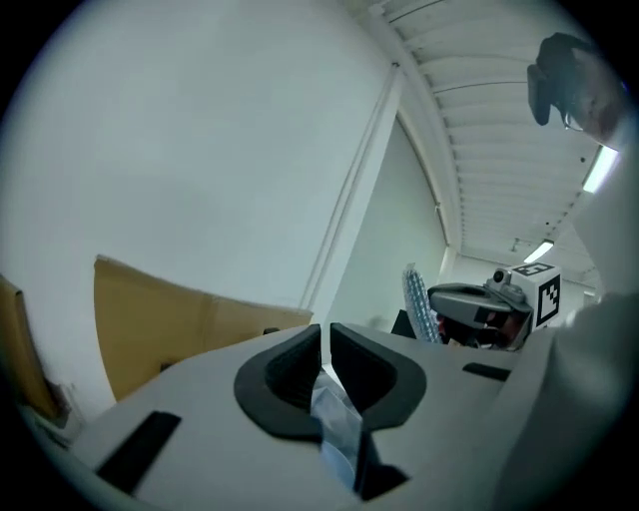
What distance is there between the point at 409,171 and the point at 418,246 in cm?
88.3

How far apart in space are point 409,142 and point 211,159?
1657mm

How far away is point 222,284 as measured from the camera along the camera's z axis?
32.9 cm

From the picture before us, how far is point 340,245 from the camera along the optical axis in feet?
1.728

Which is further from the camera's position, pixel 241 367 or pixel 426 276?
pixel 426 276

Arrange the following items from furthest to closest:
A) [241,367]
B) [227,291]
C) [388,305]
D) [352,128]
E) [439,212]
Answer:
[439,212], [388,305], [352,128], [227,291], [241,367]

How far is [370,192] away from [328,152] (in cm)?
23.6

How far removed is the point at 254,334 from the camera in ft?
1.200

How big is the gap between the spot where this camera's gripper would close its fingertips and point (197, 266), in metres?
0.344

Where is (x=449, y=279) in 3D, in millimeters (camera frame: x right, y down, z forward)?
(3406, 732, 3281)

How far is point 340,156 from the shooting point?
1.588ft

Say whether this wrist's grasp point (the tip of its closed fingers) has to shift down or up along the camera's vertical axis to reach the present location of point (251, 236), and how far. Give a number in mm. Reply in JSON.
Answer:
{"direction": "up", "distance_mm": 95}

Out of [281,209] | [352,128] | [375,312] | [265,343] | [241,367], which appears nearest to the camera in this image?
[241,367]

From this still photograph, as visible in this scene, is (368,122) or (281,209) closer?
(281,209)

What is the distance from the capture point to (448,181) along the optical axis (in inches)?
60.30

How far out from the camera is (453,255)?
10.697 feet

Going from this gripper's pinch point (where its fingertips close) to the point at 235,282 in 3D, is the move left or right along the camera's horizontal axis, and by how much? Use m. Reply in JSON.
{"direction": "left", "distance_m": 0.229}

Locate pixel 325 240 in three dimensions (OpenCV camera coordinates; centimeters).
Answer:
(1.4, -4.3, 50.6)

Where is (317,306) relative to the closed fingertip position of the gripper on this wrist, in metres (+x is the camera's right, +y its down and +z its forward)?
(-0.025, 0.137, 0.398)

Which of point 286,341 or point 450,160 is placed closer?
point 286,341

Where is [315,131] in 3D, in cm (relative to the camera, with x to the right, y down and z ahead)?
(-2.2, -38.4, 40.0)

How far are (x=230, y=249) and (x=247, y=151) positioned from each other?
244 mm

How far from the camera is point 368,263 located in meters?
1.008

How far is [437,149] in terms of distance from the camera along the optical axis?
3.844 ft

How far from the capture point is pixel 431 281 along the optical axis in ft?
8.440

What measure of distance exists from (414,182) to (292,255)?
1.522m

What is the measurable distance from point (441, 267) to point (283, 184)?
4.142 metres
